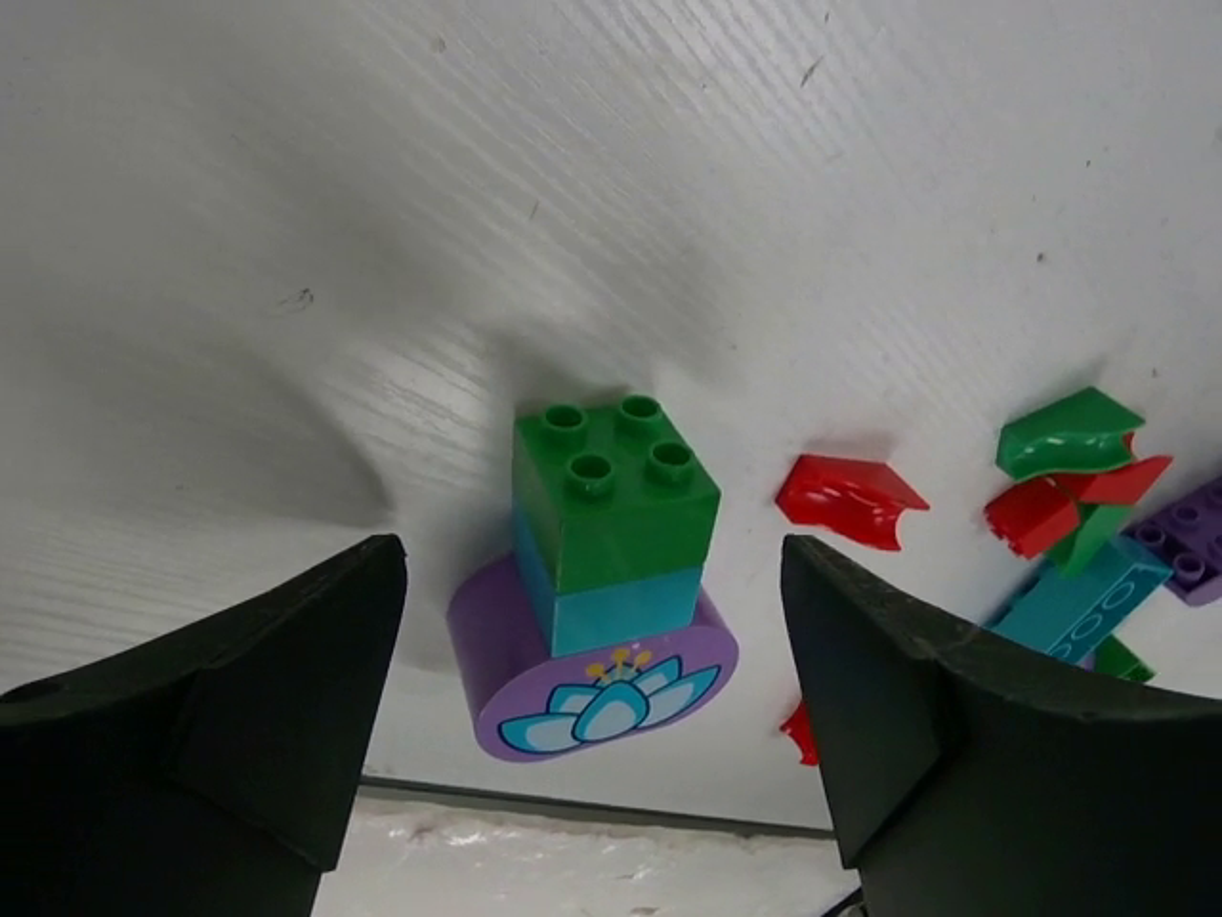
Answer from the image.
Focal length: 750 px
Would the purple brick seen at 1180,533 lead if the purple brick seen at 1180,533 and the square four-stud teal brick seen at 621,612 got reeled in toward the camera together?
no

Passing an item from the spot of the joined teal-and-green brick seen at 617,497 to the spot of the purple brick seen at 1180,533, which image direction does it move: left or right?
right

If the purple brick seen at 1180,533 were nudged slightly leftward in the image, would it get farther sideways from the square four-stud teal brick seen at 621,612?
no

